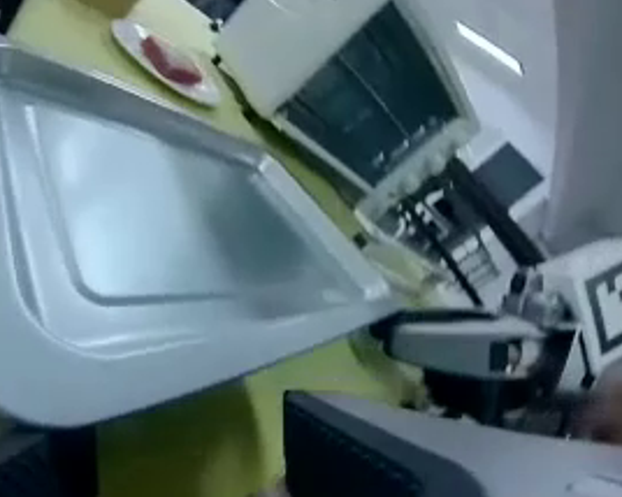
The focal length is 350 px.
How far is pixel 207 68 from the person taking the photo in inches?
18.88

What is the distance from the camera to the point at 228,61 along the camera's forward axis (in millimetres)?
509

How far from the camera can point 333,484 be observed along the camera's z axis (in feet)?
0.252

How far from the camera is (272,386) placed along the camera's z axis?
190mm

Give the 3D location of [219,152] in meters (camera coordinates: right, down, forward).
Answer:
(-0.064, -0.071, 0.243)

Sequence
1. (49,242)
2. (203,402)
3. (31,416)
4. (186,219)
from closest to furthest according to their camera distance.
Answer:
1. (31,416)
2. (49,242)
3. (203,402)
4. (186,219)

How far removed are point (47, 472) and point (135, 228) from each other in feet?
0.370

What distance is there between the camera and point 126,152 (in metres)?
0.156

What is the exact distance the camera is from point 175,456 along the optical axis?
4.78 inches

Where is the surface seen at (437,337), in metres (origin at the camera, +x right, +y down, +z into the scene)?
(0.083, 0.057, 0.233)

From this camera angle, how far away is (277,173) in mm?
304

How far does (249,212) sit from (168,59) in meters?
0.222

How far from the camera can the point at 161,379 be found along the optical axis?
83 mm

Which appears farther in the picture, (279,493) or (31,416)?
(279,493)

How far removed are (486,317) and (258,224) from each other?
198 mm

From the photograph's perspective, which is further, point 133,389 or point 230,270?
point 230,270

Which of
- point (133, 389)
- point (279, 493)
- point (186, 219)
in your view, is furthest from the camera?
point (279, 493)

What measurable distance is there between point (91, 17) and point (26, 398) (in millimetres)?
401

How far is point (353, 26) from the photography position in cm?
38.4

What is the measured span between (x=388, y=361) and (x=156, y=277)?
0.805 feet

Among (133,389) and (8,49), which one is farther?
(8,49)

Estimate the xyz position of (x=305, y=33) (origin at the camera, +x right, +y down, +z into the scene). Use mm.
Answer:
(6, -280, 423)

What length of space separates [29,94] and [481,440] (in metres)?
0.207
